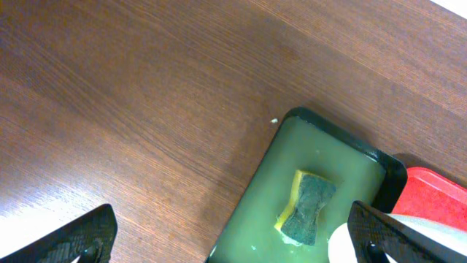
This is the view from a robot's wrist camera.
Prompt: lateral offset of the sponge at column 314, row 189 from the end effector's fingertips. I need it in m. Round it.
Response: right: 0.11

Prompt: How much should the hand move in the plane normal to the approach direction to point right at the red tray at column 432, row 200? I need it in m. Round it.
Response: right: 0.30 / down: 0.18

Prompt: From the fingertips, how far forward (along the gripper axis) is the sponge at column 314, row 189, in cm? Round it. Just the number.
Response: 19

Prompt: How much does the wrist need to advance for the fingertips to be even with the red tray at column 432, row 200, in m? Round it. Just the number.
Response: 0.20

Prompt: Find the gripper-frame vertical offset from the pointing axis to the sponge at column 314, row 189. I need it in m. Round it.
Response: down: 0.14

